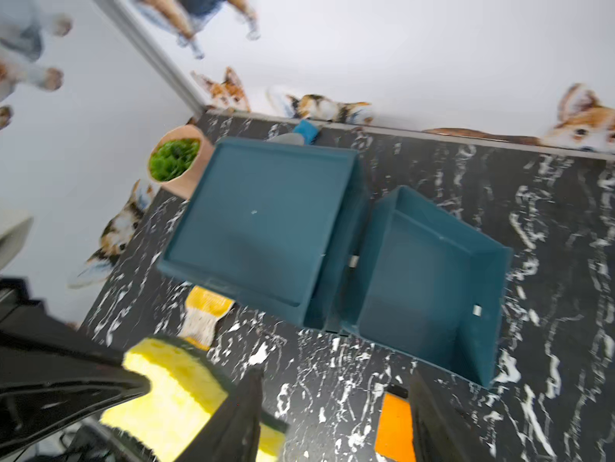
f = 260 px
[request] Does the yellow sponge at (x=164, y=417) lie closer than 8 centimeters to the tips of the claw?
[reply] no
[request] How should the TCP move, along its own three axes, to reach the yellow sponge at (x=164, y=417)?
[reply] left by 10.3 centimeters, down by 7.2 centimeters and forward by 2.8 centimeters
